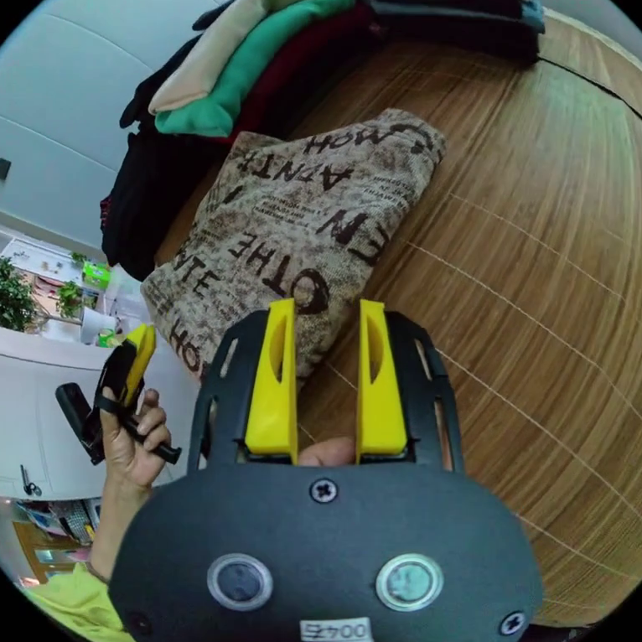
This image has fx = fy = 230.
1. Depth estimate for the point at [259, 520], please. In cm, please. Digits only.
4.1
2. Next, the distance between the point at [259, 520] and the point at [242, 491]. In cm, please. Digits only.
0.8
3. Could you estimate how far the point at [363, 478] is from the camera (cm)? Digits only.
4.8
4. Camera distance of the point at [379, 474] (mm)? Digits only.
48
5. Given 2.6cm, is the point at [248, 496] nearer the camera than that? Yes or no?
No.
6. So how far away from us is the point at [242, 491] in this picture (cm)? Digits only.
4.6
